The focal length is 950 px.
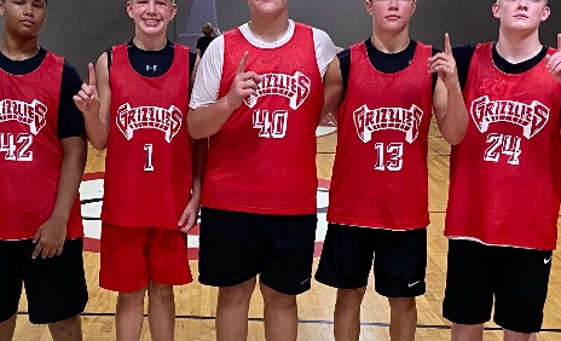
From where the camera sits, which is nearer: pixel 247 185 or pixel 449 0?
pixel 247 185

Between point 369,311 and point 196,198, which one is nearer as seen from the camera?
point 196,198

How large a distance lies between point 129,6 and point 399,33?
923 millimetres

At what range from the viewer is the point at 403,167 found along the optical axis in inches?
127

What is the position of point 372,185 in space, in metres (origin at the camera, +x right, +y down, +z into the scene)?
(0.31, 0.05, 3.21)

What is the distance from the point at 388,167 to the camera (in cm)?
321

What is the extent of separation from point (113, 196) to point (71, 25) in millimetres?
12757

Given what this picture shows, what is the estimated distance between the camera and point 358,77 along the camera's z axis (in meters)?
3.21

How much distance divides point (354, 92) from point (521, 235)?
72cm

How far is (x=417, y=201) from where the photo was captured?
10.6ft

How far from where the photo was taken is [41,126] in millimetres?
3140

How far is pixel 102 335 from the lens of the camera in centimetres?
424

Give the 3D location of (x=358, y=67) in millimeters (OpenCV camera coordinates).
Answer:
(260, -346, 3222)

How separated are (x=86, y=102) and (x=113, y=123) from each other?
0.80 feet

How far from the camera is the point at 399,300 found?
3.33 metres

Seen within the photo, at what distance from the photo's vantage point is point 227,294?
3.33 metres

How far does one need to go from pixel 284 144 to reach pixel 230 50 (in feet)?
1.20

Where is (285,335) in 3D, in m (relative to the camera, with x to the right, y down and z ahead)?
(0.02, 0.58, 3.33)

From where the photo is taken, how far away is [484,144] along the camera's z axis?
3200 mm

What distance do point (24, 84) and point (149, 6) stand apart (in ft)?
1.61

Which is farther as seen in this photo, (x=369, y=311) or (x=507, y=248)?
(x=369, y=311)

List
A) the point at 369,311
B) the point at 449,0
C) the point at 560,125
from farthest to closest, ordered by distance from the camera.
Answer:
1. the point at 449,0
2. the point at 369,311
3. the point at 560,125

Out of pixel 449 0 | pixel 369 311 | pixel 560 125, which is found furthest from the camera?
pixel 449 0
